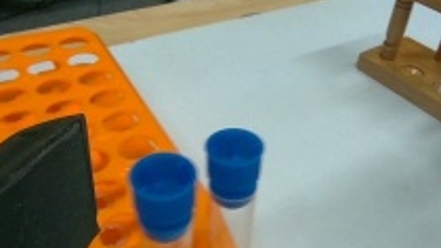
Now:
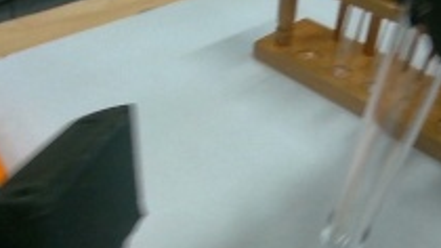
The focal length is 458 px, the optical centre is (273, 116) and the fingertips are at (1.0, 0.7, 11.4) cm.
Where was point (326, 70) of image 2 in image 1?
[430, 86]
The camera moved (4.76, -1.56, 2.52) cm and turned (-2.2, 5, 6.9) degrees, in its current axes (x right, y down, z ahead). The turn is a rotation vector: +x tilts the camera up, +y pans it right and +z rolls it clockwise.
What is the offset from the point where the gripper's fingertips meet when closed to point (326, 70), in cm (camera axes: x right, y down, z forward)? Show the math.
Same point in image 1: (430, 86)
Lens distortion: small
With the camera's turn undone = (430, 86) rotated by (2.2, -5, -6.9) degrees = (382, 53)
Parallax in x = 382 − 326 = 56 px
Pixels from centre = 382 − 273 = 109 px
Depth = (focal length × move right − pixels from centre × move ahead) ÷ parallax = (458 × 4.76 − 109 × 2.52) ÷ 56 = (2180.08 − 274.68) ÷ 56 = 1905.4 ÷ 56 = 34.0 cm
Right of the camera = (x − centre x) × depth ÷ focal length = (326 − 273) × 34.0 ÷ 458 = 3.9 cm
Down from the camera = (y − centre y) × depth ÷ focal length = (70 − 116) × 34.0 ÷ 458 = -3.4 cm
Offset = (right, down, depth) − fingertips = (3.9, -3.4, 34.0) − (1.0, 0.7, 11.4) = (2.9, -4.1, 22.6) cm
Between the fingers? no
